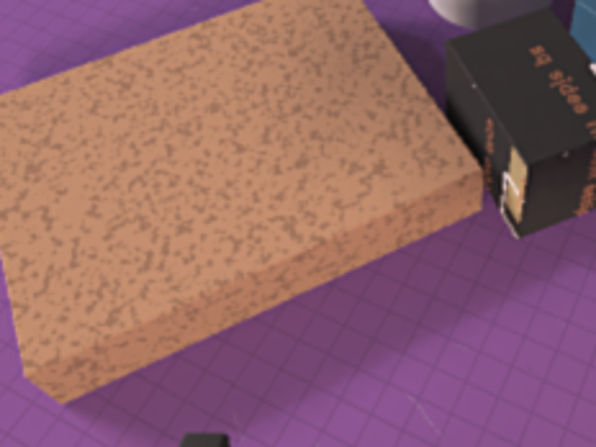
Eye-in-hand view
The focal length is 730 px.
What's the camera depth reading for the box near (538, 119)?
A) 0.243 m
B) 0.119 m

A) 0.243 m

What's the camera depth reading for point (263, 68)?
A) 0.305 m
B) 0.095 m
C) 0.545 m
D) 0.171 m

A) 0.305 m

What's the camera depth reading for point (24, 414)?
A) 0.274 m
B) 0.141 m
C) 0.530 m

A) 0.274 m

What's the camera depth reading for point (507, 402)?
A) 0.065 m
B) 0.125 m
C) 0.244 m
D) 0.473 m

C) 0.244 m

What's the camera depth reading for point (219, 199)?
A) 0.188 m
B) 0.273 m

B) 0.273 m

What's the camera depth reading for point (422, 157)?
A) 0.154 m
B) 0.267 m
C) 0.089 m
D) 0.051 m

B) 0.267 m

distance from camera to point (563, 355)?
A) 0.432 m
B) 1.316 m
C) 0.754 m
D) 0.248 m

D) 0.248 m

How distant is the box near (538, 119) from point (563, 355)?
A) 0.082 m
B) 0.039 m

A) 0.082 m

